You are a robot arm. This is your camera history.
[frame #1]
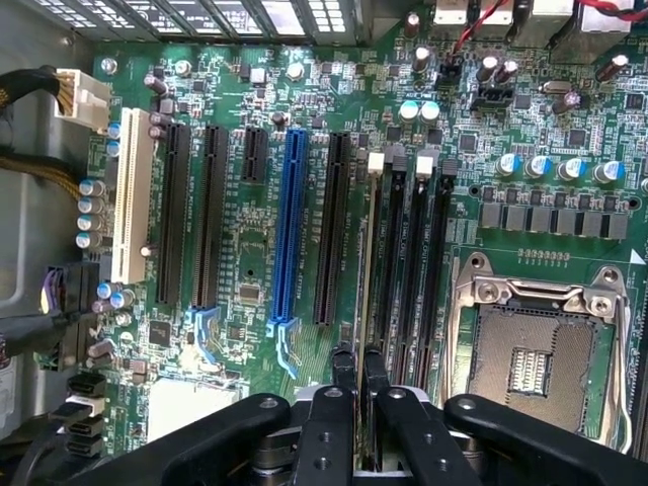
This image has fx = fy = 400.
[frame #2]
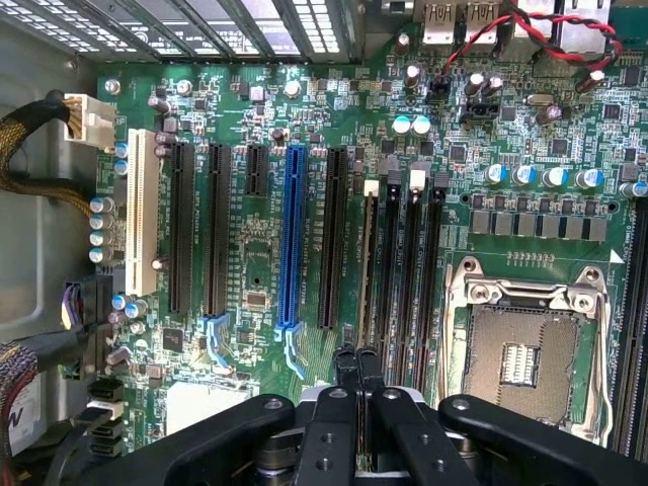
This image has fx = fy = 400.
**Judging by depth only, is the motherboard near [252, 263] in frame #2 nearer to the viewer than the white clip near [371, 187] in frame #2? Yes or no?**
No

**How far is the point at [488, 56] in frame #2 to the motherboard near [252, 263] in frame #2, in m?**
Roughly 0.155 meters

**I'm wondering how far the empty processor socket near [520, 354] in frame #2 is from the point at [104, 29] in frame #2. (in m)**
Roughly 0.248 meters

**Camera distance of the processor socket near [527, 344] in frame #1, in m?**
Roughly 0.180 meters

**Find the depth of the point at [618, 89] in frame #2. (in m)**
Roughly 0.181 meters

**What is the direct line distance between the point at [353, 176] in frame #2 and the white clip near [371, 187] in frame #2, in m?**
Roughly 0.024 meters

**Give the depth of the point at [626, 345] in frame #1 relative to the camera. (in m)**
Roughly 0.174 meters

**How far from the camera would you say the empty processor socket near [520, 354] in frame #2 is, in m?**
Roughly 0.195 meters

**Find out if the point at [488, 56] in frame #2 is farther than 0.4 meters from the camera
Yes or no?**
No

